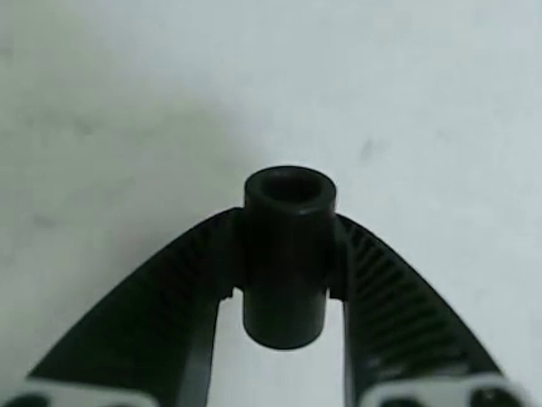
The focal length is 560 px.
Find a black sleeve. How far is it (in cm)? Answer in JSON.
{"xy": [290, 225], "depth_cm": 11.5}
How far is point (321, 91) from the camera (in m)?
0.167
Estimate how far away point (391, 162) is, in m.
0.166
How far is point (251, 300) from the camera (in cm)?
12.8
